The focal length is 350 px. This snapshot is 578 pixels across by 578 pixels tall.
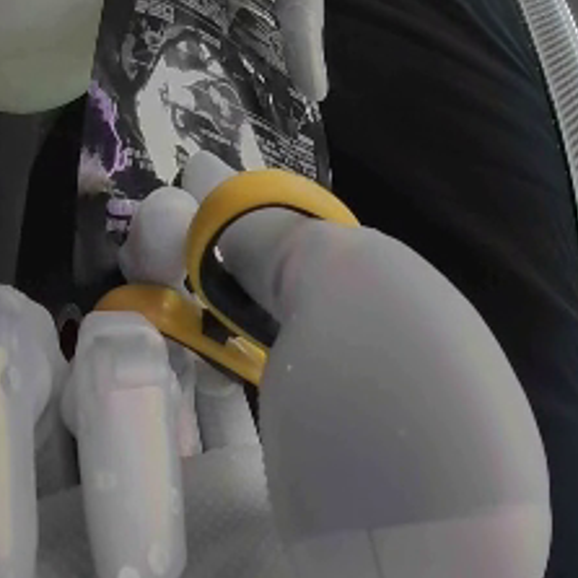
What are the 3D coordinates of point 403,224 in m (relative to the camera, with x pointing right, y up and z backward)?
(0.294, 0.132, -0.871)

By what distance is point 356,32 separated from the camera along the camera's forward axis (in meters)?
0.912

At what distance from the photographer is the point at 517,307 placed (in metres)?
0.981

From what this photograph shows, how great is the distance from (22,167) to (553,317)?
1427mm

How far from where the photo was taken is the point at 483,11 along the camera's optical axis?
117.7cm

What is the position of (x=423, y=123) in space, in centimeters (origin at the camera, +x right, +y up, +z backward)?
(40.0, 38.7, -94.8)

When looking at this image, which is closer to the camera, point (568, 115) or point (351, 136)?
point (351, 136)

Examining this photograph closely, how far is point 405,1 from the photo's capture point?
3.326ft

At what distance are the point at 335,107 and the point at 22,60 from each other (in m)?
0.797

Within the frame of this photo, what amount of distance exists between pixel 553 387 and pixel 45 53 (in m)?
1.386

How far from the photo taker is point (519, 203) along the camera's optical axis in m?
1.053

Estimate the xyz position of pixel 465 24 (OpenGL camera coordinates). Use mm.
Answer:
(691, 804, -1110)

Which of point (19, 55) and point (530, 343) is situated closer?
point (19, 55)

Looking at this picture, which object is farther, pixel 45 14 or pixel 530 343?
pixel 530 343

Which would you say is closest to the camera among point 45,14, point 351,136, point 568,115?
point 45,14

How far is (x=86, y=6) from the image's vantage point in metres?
0.147

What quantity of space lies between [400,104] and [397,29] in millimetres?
245

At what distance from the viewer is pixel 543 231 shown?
1075 millimetres

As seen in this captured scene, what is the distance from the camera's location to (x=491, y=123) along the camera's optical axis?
1063 mm

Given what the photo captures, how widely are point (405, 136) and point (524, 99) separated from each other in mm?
734

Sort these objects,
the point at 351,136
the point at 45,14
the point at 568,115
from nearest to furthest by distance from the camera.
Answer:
1. the point at 45,14
2. the point at 351,136
3. the point at 568,115

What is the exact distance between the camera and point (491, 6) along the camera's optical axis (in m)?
1.208

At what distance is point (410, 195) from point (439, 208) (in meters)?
0.101
